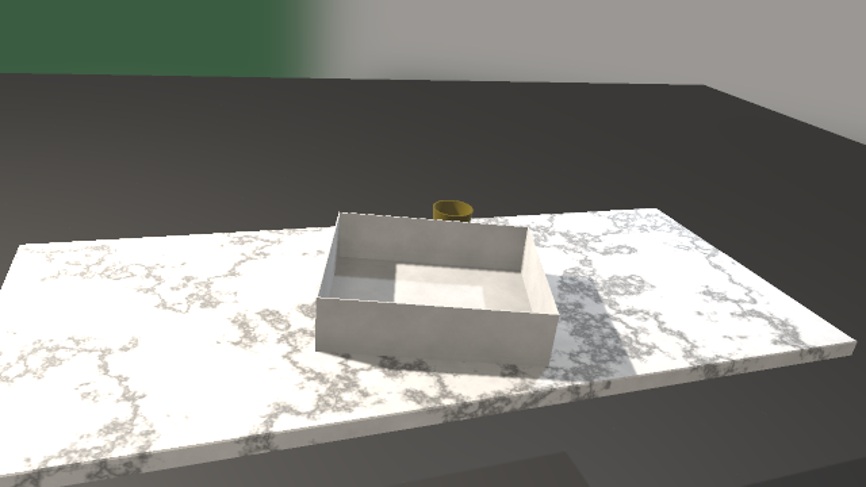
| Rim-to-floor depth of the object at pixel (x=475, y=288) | 86 mm |
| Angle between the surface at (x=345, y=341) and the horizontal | 90 deg |
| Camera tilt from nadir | 64 deg |
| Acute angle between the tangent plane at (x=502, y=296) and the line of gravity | 90 deg |
